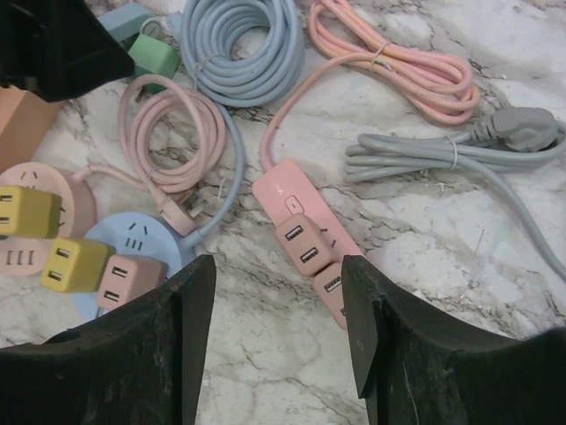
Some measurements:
Q1. Poking the round blue socket so it moves away from the image's vertical centre line: left or right side?
A1. right

Q2. Would the right arm have the shorter reach to the blue block at (124,19), if arms stood at the photo's left and right edges?
A2. no

Q3. Scrolling through this picture from its lower end, which of the round blue socket or the blue block at (124,19) do you come across first?
A3. the round blue socket

Q4. If I draw an arrow from the blue block at (124,19) to the gripper, does it point right or left?
A4. right

Q5. Which half of the picture would contain the round blue socket, right or left, after a flip that keeps the left and right edges where they are?
A5. left

